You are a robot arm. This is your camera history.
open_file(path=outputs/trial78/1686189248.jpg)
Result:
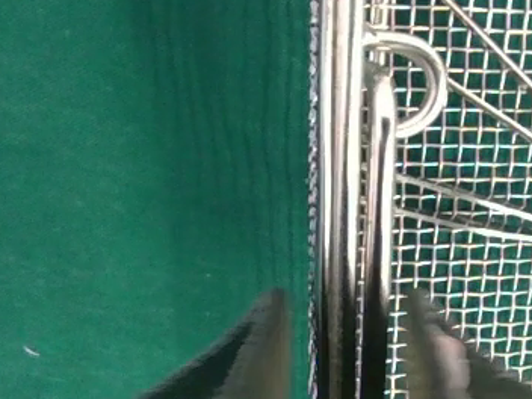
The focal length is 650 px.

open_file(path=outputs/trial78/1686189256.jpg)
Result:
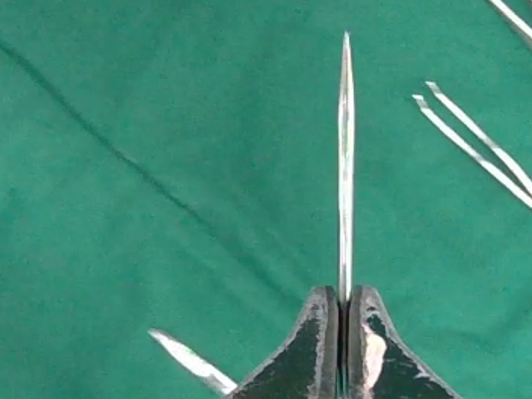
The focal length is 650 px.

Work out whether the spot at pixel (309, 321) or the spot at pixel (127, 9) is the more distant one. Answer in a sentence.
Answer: That's the spot at pixel (127, 9).
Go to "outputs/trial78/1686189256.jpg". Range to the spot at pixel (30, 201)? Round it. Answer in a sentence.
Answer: It's roughly 0.25 m from the lens.
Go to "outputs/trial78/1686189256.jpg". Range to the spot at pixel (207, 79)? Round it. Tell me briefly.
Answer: Roughly 0.26 m.
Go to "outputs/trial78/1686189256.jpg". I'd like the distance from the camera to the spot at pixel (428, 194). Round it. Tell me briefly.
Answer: About 0.27 m from the camera.
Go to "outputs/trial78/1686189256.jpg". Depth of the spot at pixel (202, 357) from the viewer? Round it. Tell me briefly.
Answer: Looks like 0.26 m.
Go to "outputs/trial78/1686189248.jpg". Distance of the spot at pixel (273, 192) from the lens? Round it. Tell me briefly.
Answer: Around 0.18 m.
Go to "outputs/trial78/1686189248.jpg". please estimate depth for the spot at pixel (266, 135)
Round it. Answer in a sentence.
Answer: The spot at pixel (266, 135) sits about 0.17 m away.
